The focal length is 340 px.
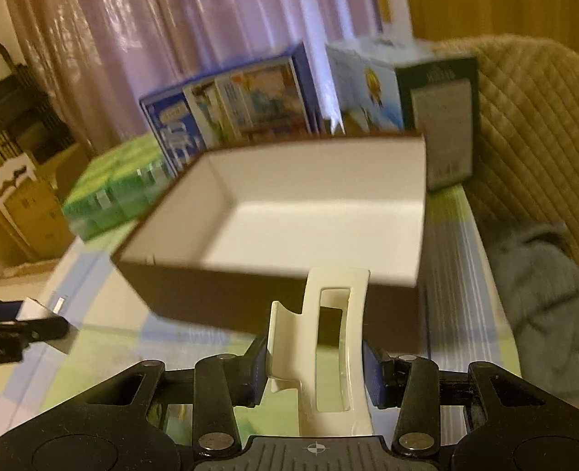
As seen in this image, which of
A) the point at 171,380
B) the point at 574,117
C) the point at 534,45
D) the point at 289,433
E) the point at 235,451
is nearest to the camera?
the point at 235,451

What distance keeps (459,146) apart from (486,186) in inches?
8.54

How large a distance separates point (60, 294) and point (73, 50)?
1.52 m

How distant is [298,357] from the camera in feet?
0.41

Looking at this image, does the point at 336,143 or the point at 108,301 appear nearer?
the point at 336,143

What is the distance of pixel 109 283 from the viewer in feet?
1.74

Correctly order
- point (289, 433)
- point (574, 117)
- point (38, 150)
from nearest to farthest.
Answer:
point (289, 433), point (574, 117), point (38, 150)

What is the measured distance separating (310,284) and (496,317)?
10.40 inches

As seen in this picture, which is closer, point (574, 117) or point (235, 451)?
point (235, 451)

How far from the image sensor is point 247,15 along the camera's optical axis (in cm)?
121.8

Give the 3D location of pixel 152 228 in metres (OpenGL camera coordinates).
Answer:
(-0.182, 0.012, -0.430)

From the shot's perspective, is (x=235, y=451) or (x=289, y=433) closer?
(x=235, y=451)

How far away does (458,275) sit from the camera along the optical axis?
1.172 feet

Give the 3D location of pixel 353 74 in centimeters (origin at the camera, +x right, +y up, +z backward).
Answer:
(9.4, 25.0, -48.0)

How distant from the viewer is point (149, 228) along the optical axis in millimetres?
425

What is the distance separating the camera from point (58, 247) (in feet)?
4.01

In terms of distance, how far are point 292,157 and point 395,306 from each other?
0.967ft

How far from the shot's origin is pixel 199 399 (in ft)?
0.23

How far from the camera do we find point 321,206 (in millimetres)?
520

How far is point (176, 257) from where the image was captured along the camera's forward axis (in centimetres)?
47.3

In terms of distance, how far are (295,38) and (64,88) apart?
1337mm

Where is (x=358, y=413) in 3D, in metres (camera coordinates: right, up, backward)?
(0.024, -0.062, -0.106)

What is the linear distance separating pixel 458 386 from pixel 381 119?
431 mm
